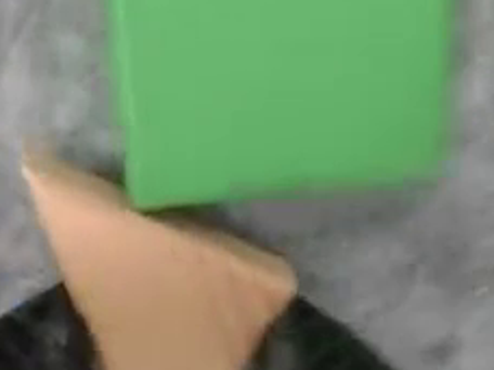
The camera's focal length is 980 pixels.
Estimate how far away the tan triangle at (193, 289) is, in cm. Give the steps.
Physical size ≈ 2.6 cm
Endpoints: (89, 332), (276, 256)
Size in the image = √((276 − 89)² + (332 − 256)²) = 202 px
Depth = focal length × physical size / size in the image = 980 × 2.6 / 202 = 12.6 cm
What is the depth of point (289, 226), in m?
0.125
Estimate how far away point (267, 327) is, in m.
0.121
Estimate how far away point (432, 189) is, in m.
0.124
